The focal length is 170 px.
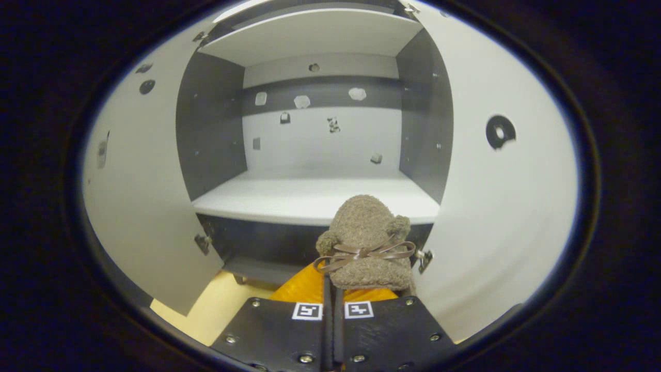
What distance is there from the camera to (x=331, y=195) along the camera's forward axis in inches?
11.97

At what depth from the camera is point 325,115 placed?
42.8cm

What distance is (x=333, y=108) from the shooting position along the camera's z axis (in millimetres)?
418

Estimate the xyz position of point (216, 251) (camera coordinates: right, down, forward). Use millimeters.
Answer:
(-275, 168, 305)

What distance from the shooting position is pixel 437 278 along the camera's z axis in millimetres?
192

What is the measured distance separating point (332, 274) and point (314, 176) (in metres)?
0.327

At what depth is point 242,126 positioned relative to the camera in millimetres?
452

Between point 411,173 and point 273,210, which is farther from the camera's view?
point 411,173

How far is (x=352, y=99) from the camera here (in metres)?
0.402

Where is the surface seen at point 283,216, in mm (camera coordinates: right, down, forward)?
(-71, 44, 237)

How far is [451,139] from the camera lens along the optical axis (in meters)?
0.193

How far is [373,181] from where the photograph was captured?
370 millimetres

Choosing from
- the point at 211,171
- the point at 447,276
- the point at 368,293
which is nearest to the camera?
the point at 368,293

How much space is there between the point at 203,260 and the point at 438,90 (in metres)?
0.592

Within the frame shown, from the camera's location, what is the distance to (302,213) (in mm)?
242

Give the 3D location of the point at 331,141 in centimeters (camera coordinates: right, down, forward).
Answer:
(0.1, -15.9, 46.0)

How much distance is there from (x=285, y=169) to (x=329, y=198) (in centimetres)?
25.0

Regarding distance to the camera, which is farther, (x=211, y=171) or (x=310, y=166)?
(x=310, y=166)

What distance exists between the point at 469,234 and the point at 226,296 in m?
0.592

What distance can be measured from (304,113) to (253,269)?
0.490 m

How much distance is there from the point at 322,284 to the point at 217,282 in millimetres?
529

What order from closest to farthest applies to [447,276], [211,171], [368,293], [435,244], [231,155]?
[368,293], [447,276], [435,244], [211,171], [231,155]

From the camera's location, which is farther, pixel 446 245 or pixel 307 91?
pixel 307 91
